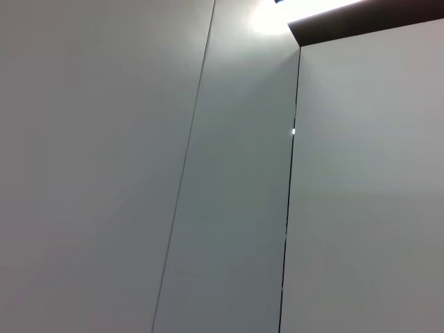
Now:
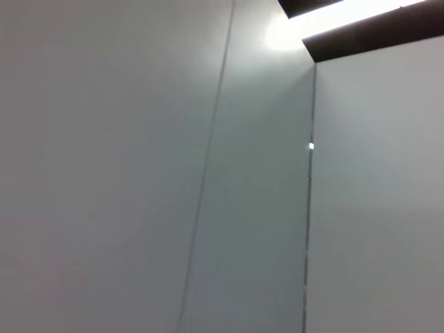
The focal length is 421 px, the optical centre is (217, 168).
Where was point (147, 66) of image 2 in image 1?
[128, 45]
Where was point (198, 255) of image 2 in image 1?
[178, 239]
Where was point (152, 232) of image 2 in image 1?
[131, 215]
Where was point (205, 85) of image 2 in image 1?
[188, 67]
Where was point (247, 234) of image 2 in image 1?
[227, 219]
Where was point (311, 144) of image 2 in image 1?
[293, 130]
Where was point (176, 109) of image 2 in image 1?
[158, 90]
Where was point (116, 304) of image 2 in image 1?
[93, 288]
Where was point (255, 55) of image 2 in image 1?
[240, 37]
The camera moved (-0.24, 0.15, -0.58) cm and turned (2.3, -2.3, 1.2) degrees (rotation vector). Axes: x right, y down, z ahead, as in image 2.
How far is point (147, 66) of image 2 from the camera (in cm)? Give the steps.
In image 1: (128, 45)
Lens distortion: small
Without the rotation = (128, 45) rotated by (-2.3, 2.3, -1.2) degrees = (144, 66)
Shift in x = 144 − 147 = -3 px, too small to triangulate
Estimated depth ≈ 54.5 cm
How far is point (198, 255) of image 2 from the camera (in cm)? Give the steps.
In image 1: (178, 239)
Lens distortion: small
Without the rotation = (178, 239) rotated by (-2.3, 2.3, -1.2) degrees = (196, 257)
Shift in x = 196 − 198 = -2 px, too small to triangulate
Estimated depth ≈ 59.7 cm
